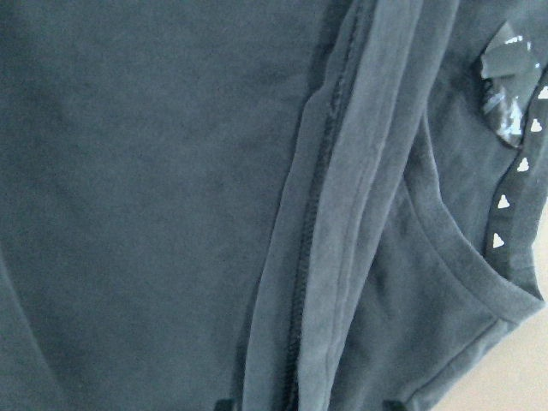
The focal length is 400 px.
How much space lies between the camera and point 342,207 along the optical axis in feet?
0.521

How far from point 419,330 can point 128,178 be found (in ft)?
0.484

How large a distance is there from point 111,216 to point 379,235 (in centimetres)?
11.3

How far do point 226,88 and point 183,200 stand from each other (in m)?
0.050

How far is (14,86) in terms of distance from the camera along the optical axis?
0.150 meters

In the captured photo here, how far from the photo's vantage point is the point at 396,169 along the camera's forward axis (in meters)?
0.167

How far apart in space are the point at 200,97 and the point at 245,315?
0.094 meters

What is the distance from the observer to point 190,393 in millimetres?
169

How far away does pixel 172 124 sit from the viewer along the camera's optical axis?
0.161 m

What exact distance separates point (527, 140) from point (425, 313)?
0.311 ft

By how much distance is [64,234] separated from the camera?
15.7cm

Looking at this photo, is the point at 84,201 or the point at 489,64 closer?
the point at 84,201

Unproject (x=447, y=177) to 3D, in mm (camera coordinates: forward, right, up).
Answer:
(182, 79, 12)

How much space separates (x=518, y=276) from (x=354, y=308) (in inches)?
3.27

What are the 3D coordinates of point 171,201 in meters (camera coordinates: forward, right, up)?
(0.163, -0.043, 0.001)

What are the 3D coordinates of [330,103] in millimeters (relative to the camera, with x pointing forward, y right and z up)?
(161, 23, 41)

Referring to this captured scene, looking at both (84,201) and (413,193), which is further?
(413,193)

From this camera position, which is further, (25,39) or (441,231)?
(441,231)

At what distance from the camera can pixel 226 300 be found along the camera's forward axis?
16.9cm

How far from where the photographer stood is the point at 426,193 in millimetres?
182

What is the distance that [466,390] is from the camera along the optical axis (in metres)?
0.196
